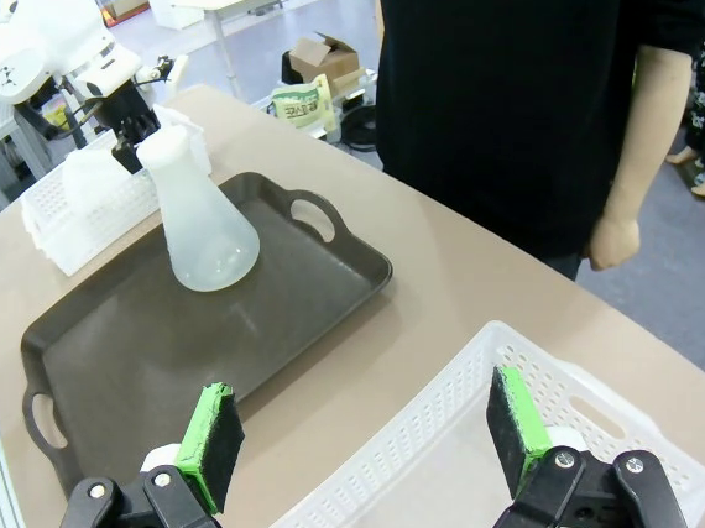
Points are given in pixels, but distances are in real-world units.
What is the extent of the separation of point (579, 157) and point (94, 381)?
0.595 meters

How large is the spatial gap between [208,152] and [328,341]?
425mm

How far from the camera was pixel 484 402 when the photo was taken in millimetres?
351

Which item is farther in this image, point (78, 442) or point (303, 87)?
point (303, 87)

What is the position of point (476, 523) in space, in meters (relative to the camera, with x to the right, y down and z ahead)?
(0.093, 0.193, 0.286)

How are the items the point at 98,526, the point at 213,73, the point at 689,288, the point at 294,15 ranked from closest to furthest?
the point at 98,526 < the point at 689,288 < the point at 213,73 < the point at 294,15

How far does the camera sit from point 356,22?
3.569 meters

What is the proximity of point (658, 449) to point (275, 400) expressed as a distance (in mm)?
317

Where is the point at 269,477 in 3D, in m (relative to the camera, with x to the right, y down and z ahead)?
(-0.069, 0.176, 0.336)

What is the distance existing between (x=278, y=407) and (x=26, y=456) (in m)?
0.307

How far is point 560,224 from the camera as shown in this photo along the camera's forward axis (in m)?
0.526

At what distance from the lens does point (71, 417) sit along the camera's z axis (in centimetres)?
39.3

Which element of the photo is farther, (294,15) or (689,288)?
(294,15)

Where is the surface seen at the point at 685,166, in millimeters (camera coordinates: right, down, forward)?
(1625, -497, 1725)

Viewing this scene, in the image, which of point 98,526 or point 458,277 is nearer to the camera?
point 98,526

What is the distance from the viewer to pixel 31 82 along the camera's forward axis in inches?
16.23

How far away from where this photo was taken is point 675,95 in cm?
37.0

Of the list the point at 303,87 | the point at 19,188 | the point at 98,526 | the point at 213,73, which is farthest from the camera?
the point at 213,73

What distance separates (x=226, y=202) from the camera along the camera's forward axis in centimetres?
45.1

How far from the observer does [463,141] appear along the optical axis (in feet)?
1.687

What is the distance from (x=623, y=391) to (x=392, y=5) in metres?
0.475

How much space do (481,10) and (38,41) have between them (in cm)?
49.8

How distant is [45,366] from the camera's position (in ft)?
1.453
